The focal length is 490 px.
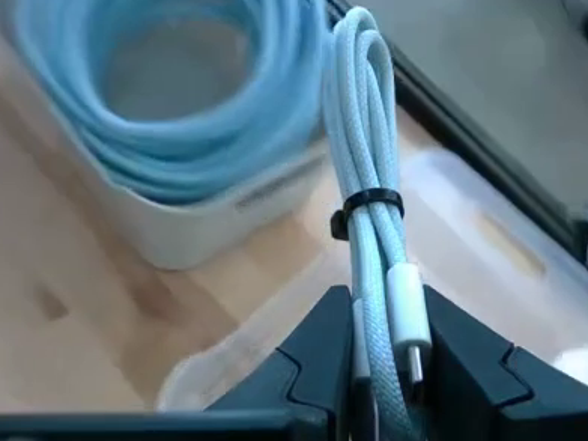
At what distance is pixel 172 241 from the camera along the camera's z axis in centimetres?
23.7

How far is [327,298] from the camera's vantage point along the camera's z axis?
0.328 ft

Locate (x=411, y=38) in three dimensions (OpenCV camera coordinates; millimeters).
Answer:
(452, -697, 1852)

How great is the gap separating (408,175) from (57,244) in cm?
22.6

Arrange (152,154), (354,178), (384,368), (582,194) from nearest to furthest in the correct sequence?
(384,368) < (354,178) < (152,154) < (582,194)

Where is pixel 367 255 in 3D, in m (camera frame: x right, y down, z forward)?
(0.014, 0.007, 0.093)

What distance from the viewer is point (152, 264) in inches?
10.76

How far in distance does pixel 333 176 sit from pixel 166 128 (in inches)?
5.34

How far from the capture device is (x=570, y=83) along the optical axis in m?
1.990

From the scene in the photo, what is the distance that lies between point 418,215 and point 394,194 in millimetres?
244

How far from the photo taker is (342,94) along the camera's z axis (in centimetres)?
10.9

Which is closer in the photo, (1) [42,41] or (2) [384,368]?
(2) [384,368]

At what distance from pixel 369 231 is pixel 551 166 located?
1871 millimetres

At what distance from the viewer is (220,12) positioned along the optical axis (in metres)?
0.290

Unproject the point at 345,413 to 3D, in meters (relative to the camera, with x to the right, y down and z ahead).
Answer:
(0.007, 0.027, 0.067)

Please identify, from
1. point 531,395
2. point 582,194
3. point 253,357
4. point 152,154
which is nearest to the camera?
point 531,395

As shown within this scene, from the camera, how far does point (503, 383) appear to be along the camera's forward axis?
2.50 inches

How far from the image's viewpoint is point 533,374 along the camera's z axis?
6.5cm

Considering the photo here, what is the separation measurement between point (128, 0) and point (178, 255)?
0.459 feet

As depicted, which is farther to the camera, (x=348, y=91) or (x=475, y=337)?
(x=348, y=91)

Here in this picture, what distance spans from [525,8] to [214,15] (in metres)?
2.376

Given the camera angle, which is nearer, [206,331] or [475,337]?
[475,337]

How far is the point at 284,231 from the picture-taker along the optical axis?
30.4cm
